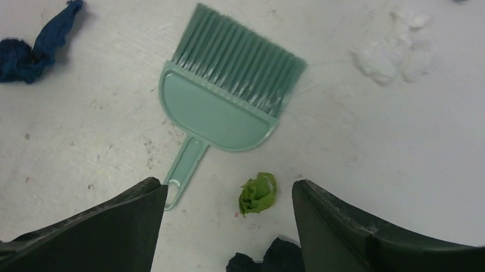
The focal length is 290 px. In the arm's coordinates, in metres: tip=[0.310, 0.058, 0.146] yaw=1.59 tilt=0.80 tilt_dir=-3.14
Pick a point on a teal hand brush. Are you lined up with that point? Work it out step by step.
Teal hand brush: pixel (230, 75)
Spot straight below the gripper: (227, 156)
Offset right in the picture ≈ 0.003 m
Offset up in the picture ≈ 0.079 m
Picture right, in the arm's axes = (cos(yaw), sin(yaw)) = (cos(1.59), sin(1.59)) = (-0.019, 1.000)
Picture up, in the arm's axes = (-sin(yaw), cos(yaw)) = (-1.000, -0.019)
Move = offset right * picture right + offset up * picture up = 0.003 * (-0.019, 1.000) + 0.079 * (-1.000, -0.019) = (-0.079, 0.001) m
Goal = tip + move = (0.310, 0.058) + (-0.079, 0.001) = (0.231, 0.059) m
Length of the move = sqrt((-0.079)^2 + 0.001^2) = 0.079 m
Lined up (within 0.02 m)? 0.079 >= 0.02, so no
